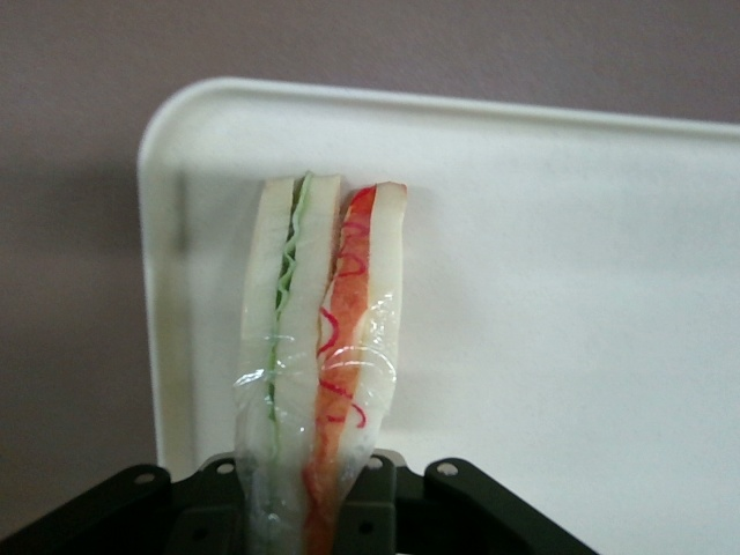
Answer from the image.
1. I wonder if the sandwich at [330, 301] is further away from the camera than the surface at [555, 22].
no
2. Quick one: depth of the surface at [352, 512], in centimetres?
That's 9.0 centimetres.
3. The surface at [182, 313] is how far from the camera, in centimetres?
About 18.5 centimetres.
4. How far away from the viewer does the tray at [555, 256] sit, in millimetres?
It's about 188 millimetres away.
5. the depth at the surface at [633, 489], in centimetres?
It's about 22.2 centimetres away.
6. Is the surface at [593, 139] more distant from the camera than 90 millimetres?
yes
